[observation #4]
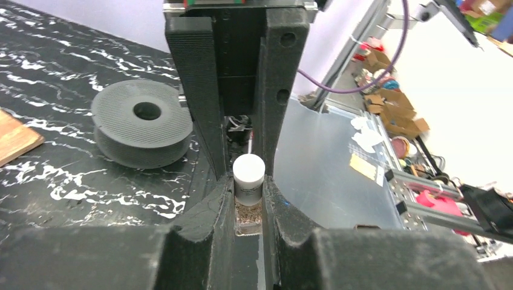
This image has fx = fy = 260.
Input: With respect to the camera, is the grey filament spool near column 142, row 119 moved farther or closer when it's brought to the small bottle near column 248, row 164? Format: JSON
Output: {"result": "closer"}
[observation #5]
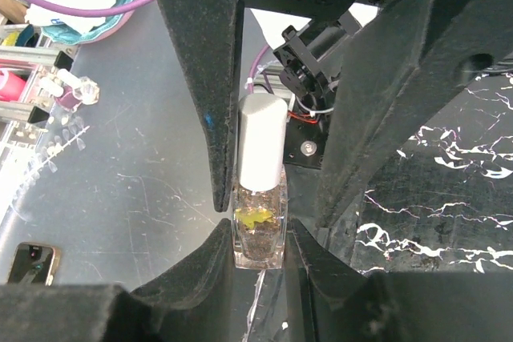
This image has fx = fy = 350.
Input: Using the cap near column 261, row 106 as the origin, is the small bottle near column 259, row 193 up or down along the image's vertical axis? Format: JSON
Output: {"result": "down"}
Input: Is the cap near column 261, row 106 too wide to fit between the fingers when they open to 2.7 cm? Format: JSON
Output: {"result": false}
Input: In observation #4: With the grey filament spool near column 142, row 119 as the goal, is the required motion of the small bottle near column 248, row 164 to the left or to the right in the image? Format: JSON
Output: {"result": "left"}
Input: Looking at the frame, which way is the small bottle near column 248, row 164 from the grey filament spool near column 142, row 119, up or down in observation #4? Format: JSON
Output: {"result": "down"}
